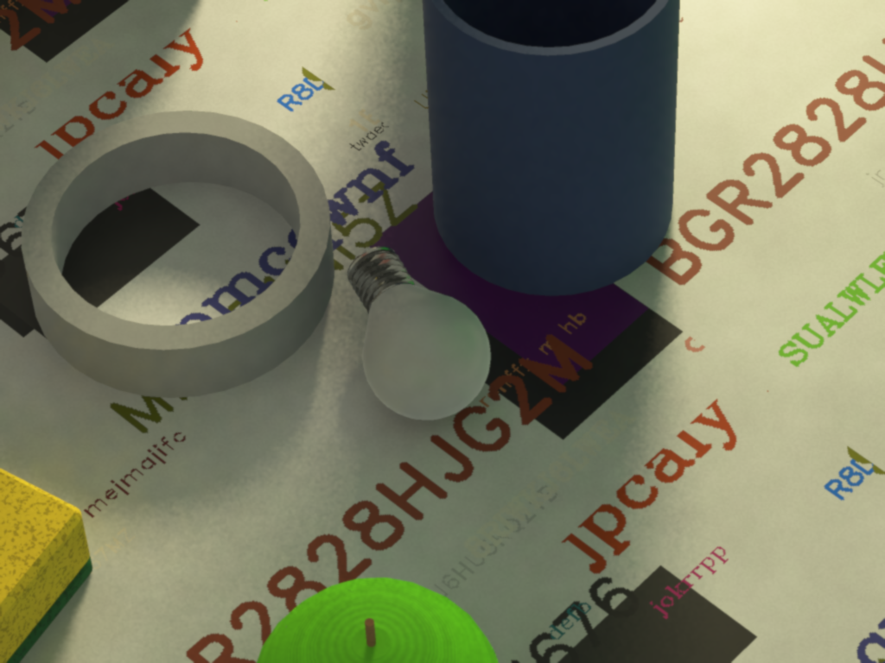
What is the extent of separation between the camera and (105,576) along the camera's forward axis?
37.66 inches

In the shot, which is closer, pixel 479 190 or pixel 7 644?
pixel 7 644

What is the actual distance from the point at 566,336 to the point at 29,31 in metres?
0.22

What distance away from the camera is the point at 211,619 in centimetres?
94.6

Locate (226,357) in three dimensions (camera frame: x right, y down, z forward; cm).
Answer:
(-6.4, 0.8, 98.4)

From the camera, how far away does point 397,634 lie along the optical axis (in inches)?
34.10

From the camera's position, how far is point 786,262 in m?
1.02

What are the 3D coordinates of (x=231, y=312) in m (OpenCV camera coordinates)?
(-0.063, -0.006, 0.984)

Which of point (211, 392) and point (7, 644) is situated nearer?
point (7, 644)

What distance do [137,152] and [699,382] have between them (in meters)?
0.19

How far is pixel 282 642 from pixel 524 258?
0.581 ft

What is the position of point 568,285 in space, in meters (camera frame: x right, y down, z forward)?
(0.038, -0.014, 1.010)

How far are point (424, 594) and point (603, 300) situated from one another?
16.2 cm

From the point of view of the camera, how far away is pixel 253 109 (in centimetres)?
106.5

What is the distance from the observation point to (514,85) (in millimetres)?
940

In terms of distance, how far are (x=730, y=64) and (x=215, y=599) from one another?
0.844 feet

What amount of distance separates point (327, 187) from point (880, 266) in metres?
0.17

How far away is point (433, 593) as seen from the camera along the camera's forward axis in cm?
88.6

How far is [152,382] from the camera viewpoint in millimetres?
989

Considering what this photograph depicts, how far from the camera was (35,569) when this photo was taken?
0.92m
